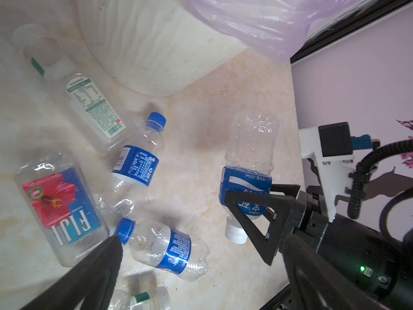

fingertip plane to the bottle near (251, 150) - 133 mm.
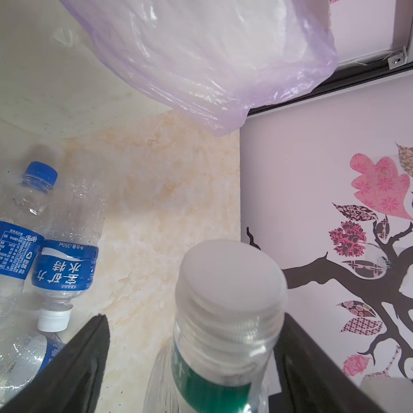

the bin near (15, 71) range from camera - 171 mm.
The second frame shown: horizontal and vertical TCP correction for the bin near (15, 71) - Left: 127 mm, then up: 89 mm.
